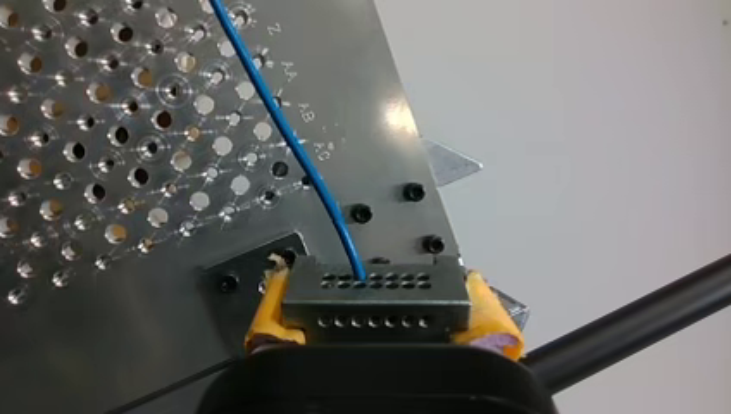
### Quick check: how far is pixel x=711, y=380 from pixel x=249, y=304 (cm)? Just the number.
31

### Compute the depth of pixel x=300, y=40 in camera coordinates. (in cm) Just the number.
24

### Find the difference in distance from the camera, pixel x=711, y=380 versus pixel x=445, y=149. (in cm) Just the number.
7

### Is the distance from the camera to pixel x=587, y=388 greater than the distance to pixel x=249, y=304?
Yes

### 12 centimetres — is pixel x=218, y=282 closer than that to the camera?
No

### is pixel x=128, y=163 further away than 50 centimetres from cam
No

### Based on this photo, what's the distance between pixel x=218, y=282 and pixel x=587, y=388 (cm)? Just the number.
24

